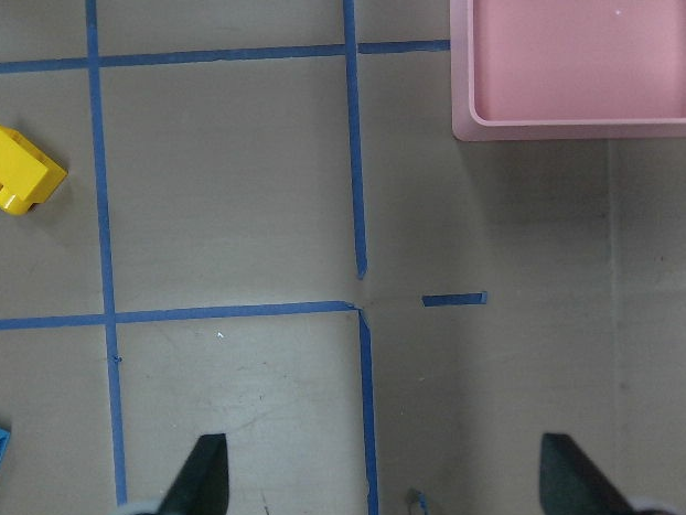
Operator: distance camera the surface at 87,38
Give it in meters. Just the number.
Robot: 0.477
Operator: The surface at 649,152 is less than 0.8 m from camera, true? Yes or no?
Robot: Yes.
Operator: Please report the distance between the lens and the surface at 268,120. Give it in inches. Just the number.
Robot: 18.9
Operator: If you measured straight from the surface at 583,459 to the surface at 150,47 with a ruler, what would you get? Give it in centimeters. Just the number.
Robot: 49.0
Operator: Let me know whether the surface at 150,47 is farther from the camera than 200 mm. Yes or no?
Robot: Yes.
